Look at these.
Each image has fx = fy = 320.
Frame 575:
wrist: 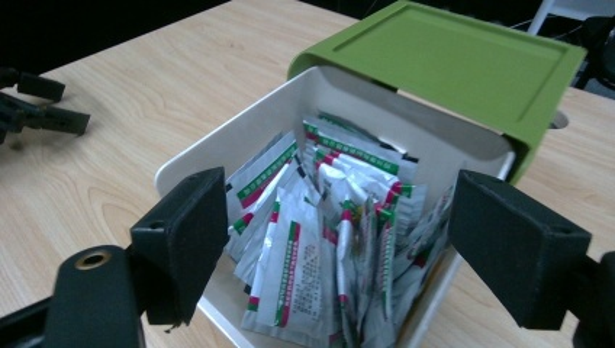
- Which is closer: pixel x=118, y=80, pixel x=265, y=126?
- That's pixel x=265, y=126.
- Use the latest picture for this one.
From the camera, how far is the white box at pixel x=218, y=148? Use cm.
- 17.4 cm, roughly.
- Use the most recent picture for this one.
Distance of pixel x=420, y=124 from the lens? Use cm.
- About 18.9 cm from the camera.
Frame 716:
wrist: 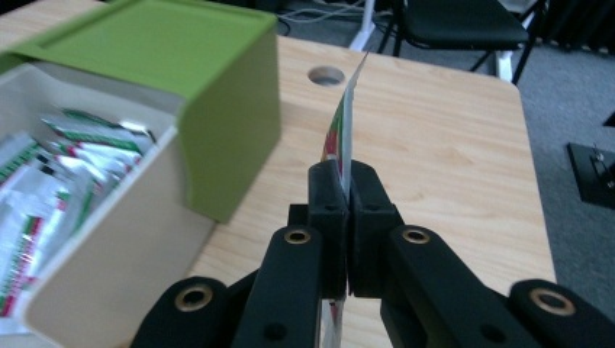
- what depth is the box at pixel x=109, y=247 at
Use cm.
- 14.9 cm.
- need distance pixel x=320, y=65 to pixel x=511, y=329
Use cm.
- Estimated: 43.4 cm.
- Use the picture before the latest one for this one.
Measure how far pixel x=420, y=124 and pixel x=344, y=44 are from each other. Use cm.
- About 7.4 cm, straight-line.
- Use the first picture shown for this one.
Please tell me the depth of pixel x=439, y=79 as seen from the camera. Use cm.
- That's 18.4 cm.
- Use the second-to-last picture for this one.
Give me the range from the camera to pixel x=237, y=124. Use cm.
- Looks like 17.8 cm.
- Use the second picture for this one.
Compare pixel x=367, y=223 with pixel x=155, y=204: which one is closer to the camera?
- Pixel x=367, y=223.
